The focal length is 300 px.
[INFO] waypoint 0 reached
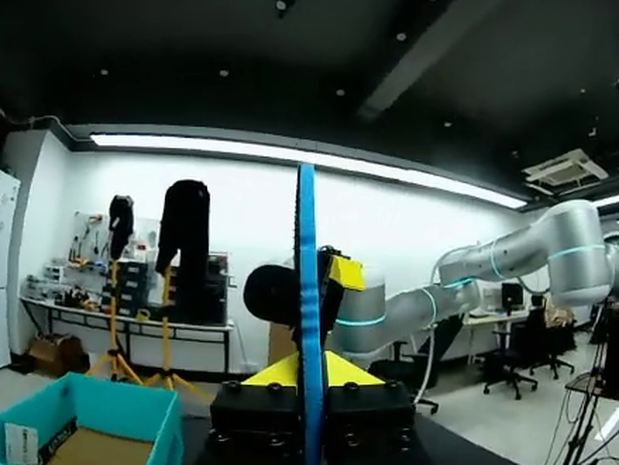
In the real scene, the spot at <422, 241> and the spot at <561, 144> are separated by 2.65 m, point to point.
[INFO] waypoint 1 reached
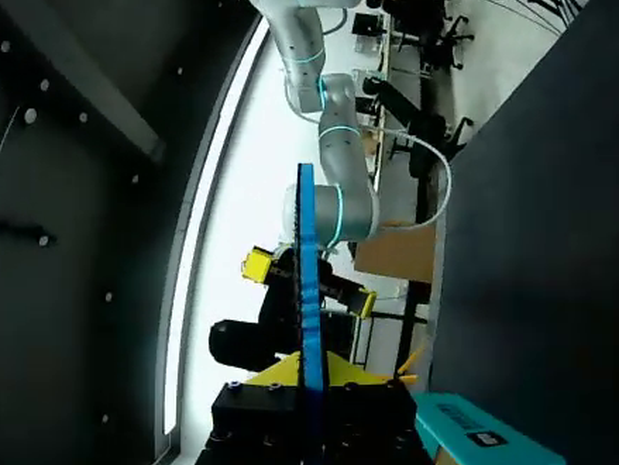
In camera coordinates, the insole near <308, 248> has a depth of 0.10 m.
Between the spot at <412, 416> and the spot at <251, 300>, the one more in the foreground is the spot at <412, 416>.
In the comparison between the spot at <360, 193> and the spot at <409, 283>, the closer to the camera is the spot at <360, 193>.
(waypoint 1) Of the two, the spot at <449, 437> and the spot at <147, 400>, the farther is the spot at <147, 400>.
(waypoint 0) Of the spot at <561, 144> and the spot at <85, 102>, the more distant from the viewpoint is the spot at <561, 144>.
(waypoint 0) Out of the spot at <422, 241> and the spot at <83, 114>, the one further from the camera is the spot at <422, 241>.
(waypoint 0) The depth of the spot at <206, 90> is 2.93 m.
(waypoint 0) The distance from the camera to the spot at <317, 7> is 1.97 m.
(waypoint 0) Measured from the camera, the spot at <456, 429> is 1.77 m away.
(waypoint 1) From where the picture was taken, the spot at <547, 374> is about 0.30 m away.
